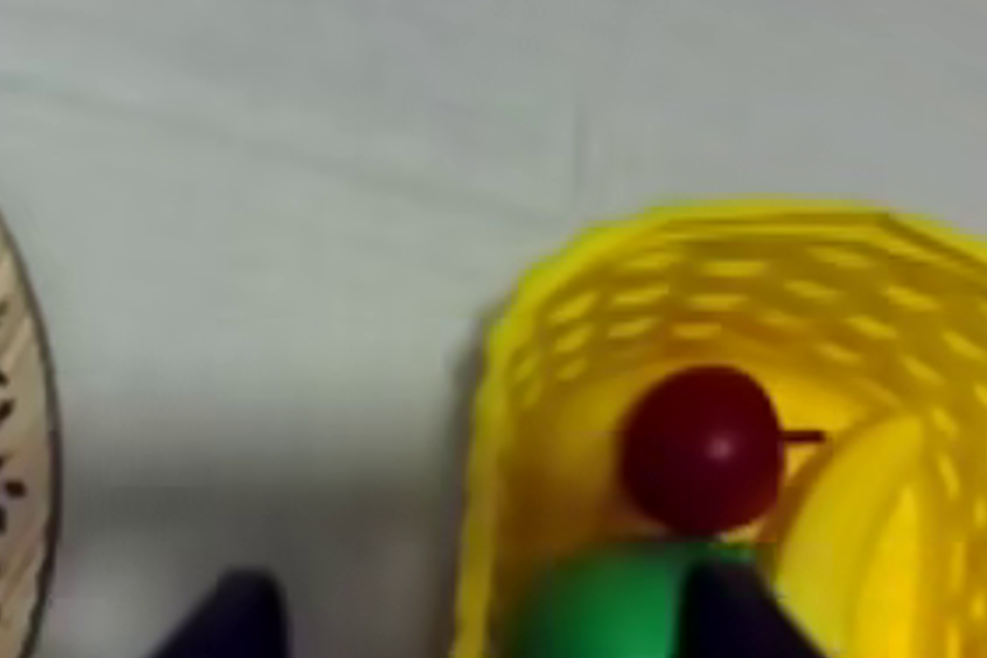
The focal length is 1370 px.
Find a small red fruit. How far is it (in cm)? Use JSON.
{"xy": [705, 428], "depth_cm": 36.1}
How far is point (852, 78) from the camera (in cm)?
44.5
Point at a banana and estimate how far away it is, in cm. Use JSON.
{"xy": [852, 502], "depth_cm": 39.2}
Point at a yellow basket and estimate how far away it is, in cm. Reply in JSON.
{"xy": [883, 316], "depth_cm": 36.1}
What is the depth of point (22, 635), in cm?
34.1
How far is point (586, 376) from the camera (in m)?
0.383
